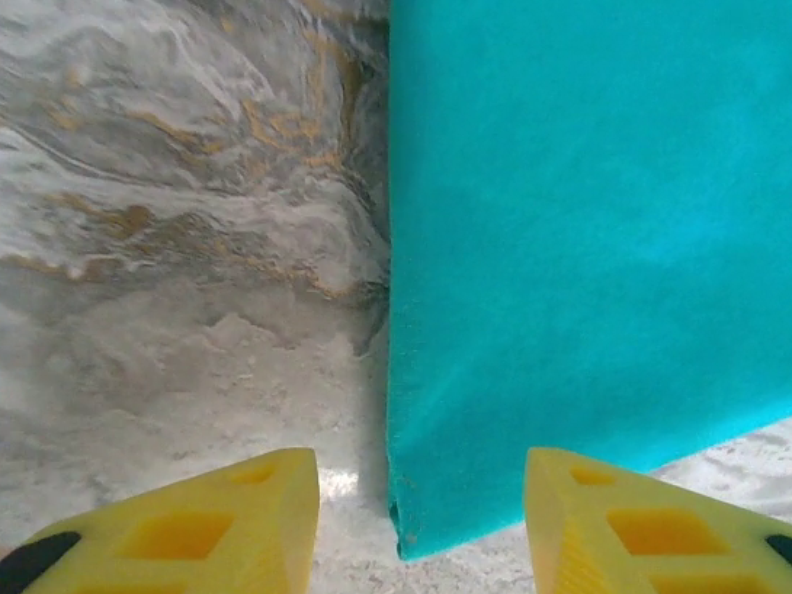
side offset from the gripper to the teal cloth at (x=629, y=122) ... 50 mm to the right
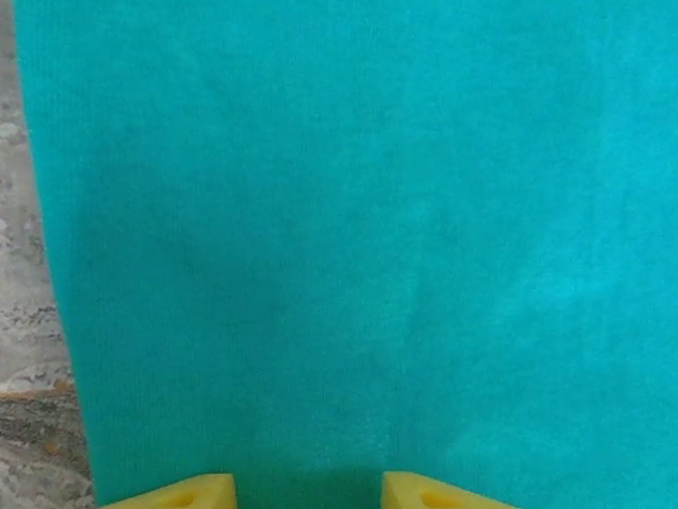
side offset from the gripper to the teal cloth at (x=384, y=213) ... 13 mm to the right
